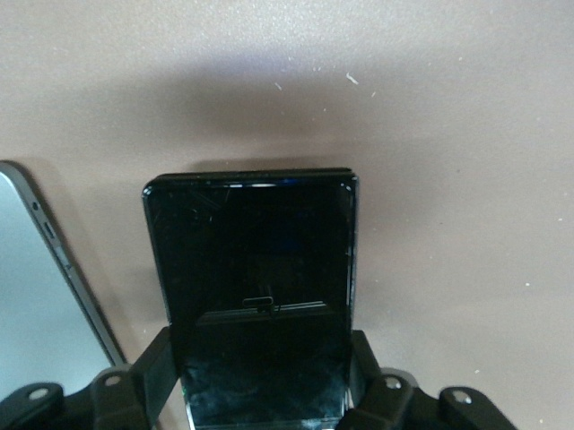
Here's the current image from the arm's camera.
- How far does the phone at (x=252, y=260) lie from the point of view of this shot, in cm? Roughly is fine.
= 12
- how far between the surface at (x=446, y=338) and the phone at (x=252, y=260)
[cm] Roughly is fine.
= 13
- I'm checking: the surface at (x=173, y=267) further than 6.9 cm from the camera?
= yes
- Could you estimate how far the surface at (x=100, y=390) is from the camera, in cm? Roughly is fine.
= 11
